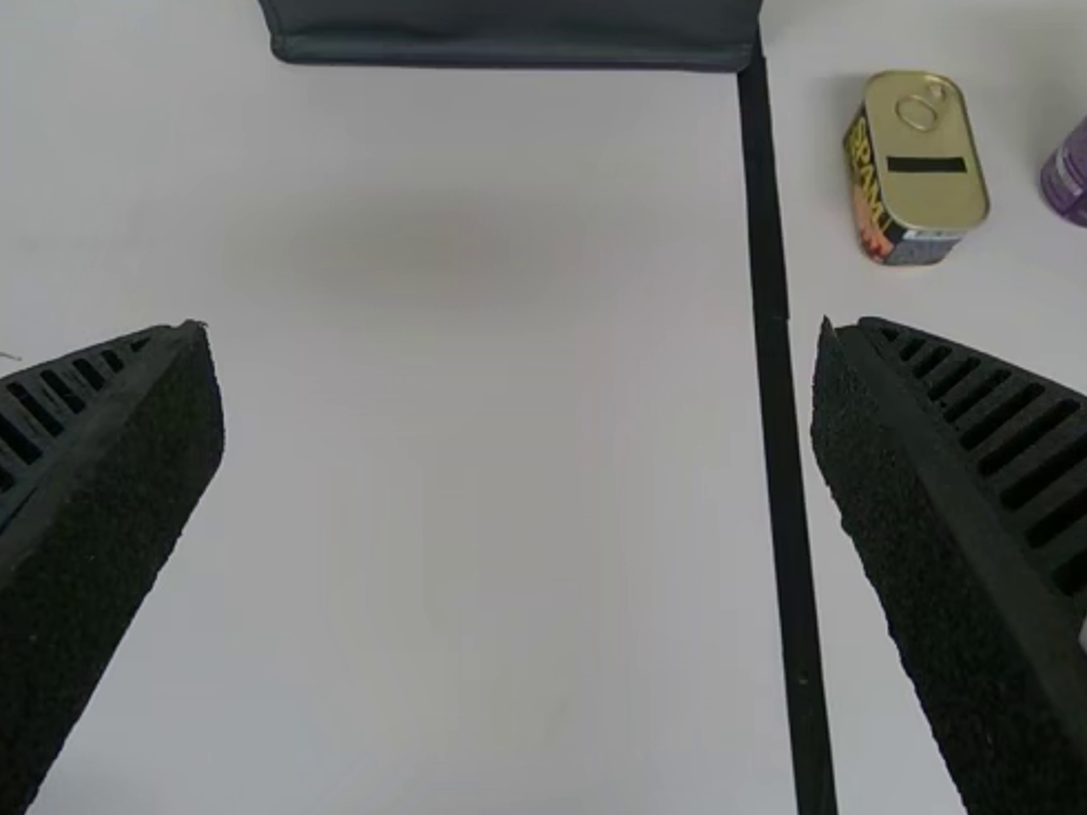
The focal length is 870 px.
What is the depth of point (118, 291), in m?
0.479
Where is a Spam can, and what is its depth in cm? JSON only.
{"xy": [915, 167], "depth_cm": 46.4}
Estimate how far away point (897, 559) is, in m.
0.088
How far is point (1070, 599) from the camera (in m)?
0.068
